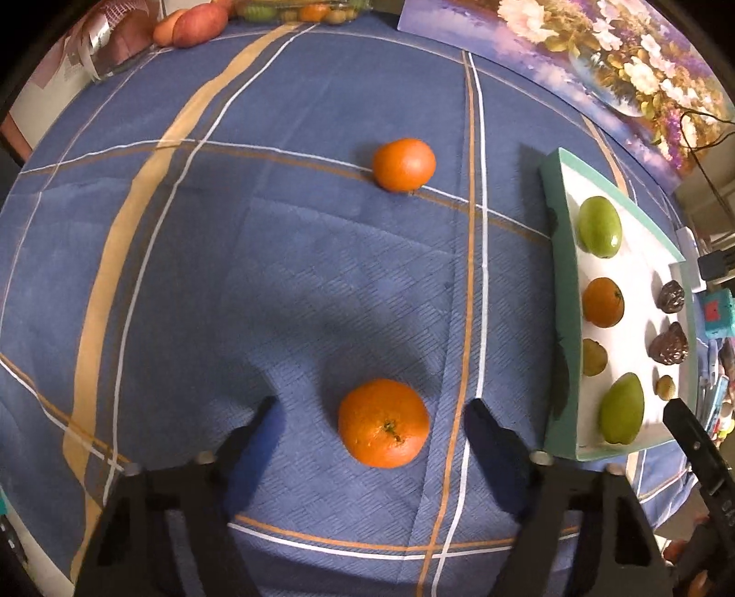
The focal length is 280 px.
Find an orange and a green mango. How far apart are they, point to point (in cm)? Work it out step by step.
Orange: at (384, 417), depth ≈ 10.5 cm
Green mango: at (598, 220), depth ≈ 14.9 cm
Offset in the image plane ≈ 19.9 cm
Depth offset = 14.9 - 10.5 = 4.4 cm
Distance = √(offset in the image plane² + depth offset²) = √(19.9² + 4.4²) = 20.4 cm
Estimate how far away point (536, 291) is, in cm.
16.0
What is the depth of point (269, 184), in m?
0.14
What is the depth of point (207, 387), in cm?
12.0
